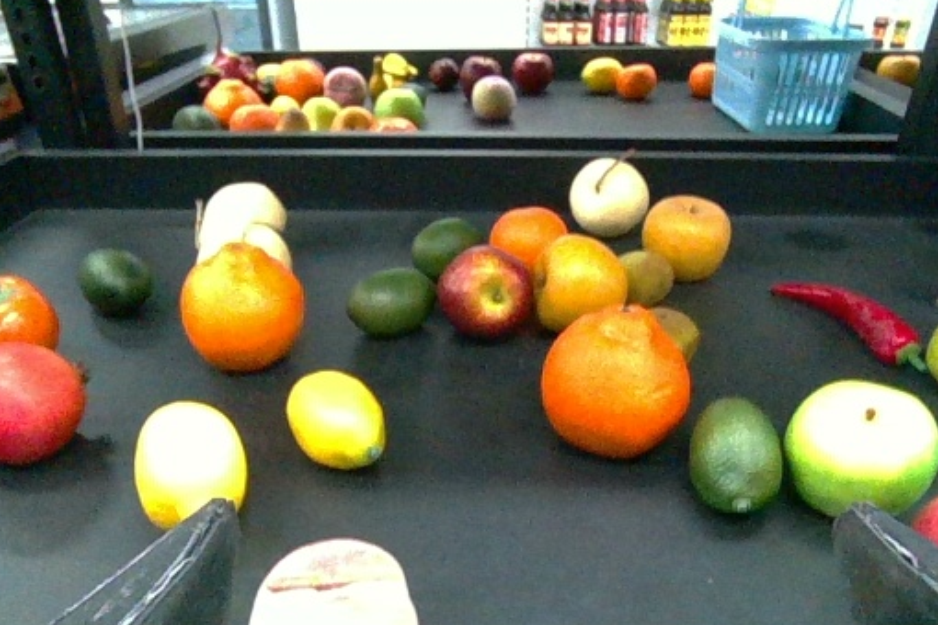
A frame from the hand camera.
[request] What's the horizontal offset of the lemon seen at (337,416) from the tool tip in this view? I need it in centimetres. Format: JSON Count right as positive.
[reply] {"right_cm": -9.7}
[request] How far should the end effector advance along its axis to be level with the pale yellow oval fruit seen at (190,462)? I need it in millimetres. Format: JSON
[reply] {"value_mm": 275}
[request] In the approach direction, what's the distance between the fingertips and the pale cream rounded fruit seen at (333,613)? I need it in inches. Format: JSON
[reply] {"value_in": 6.1}
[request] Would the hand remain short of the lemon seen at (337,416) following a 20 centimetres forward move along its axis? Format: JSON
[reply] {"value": true}
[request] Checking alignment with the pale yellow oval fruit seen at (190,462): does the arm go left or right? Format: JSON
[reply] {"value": "left"}
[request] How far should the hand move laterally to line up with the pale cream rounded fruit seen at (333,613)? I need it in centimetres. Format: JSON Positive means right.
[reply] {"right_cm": -7.0}
